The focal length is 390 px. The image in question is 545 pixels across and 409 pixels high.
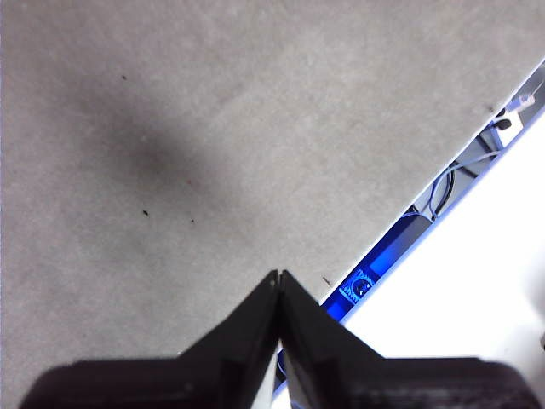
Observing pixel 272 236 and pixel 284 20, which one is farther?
pixel 284 20

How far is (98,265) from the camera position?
304 millimetres

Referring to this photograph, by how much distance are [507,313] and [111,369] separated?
0.378 metres

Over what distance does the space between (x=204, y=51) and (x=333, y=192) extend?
17.0 cm

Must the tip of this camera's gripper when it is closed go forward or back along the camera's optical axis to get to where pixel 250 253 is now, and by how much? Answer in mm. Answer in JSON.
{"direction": "forward", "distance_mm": 181}

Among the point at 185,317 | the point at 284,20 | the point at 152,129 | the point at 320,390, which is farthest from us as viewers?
the point at 284,20

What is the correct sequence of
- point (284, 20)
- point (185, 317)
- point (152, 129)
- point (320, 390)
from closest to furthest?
point (320, 390) < point (185, 317) < point (152, 129) < point (284, 20)

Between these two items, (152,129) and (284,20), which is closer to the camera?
(152,129)

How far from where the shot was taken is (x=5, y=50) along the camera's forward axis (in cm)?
33.6

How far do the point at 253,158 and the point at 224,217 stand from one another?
0.184 ft

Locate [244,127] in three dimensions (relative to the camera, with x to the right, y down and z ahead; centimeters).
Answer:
(-2.9, -6.7, 33.4)

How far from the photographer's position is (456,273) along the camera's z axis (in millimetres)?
336

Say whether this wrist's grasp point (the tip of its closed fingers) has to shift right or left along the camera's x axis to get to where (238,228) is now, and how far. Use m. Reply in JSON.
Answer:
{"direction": "left", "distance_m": 0.033}

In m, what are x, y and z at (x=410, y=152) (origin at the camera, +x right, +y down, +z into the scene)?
(0.115, -0.046, 0.339)

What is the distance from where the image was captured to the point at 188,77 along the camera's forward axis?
340mm

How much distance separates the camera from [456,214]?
337 millimetres

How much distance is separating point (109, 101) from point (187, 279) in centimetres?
16.6

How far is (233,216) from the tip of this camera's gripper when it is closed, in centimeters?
19.0

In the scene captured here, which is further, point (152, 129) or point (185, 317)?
point (152, 129)

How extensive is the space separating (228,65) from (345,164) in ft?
0.448

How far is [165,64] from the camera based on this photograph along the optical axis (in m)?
0.342

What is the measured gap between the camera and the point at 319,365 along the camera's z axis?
0.068m

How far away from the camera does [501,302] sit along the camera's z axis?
34.5cm

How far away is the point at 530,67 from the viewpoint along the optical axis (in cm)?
36.4

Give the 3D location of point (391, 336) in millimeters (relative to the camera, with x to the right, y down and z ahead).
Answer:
(96, 112, 331)

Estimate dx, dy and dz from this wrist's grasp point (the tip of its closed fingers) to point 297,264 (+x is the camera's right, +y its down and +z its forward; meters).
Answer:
(0.015, 0.022, 0.181)

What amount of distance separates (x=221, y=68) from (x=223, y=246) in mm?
158
